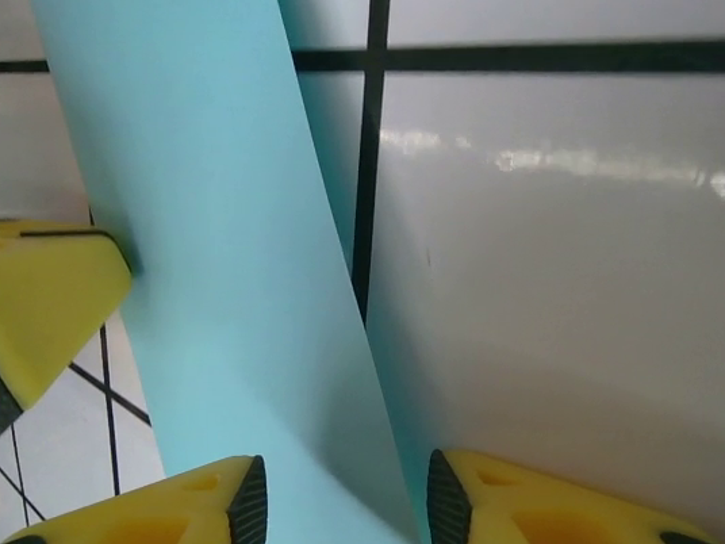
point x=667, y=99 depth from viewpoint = 6.4 centimetres
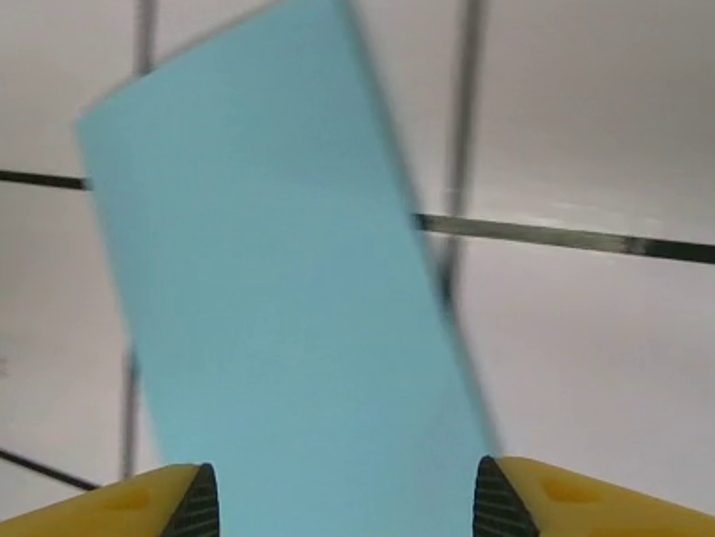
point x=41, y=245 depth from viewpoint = 23.2 centimetres
